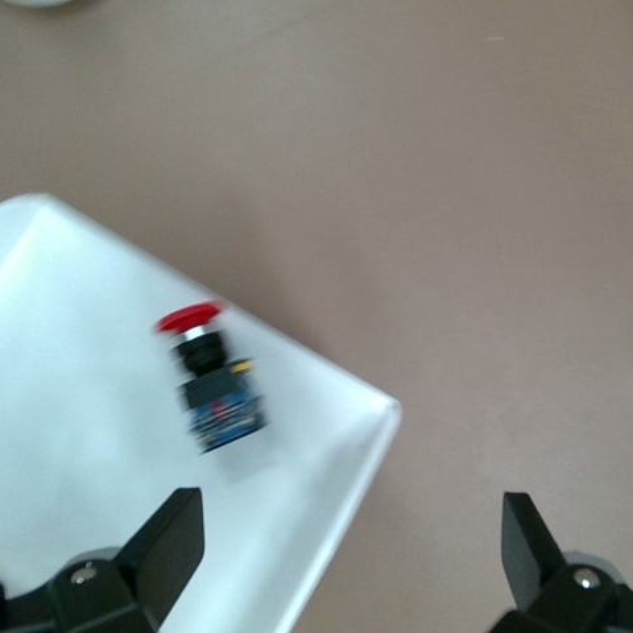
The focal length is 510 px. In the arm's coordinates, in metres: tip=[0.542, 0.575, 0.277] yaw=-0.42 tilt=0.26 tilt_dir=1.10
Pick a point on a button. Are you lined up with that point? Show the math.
Button: at (209, 375)
Where the gripper would land: (372, 433)
Offset right in the image ≈ -0.088 m
Offset up in the image ≈ 0.046 m
Image right, in the arm's axes = (cos(yaw), sin(yaw)) = (cos(-0.42), sin(-0.42)) = (0.913, -0.408)
Image up, in the arm's axes = (-sin(yaw), cos(yaw)) = (0.408, 0.913)
Move = offset right × image right + offset up × image up = -0.088 × (0.913, -0.408) + 0.046 × (0.408, 0.913) = (-0.062, 0.078) m
Target = tip + move = (0.542, 0.575) + (-0.062, 0.078) = (0.480, 0.653) m
Distance to move = √((-0.062)² + 0.078²) = 0.100 m
Lined up (within 0.02 m)? 0.100 ≥ 0.02, so no
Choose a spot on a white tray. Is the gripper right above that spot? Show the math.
White tray: at (73, 397)
Where the gripper would land: (372, 433)
Offset right in the image ≈ -0.181 m
Offset up in the image ≈ 0.035 m
Image right, in the arm's axes = (cos(yaw), sin(yaw)) = (cos(-0.42), sin(-0.42)) = (0.913, -0.408)
Image up, in the arm's axes = (-sin(yaw), cos(yaw)) = (0.408, 0.913)
Move = offset right × image right + offset up × image up = -0.181 × (0.913, -0.408) + 0.035 × (0.408, 0.913) = (-0.151, 0.106) m
Target = tip + move = (0.542, 0.575) + (-0.151, 0.106) = (0.391, 0.681) m
Distance to move = √((-0.151)² + 0.106²) = 0.184 m
Lined up (within 0.02 m)? 0.184 ≥ 0.02, so no
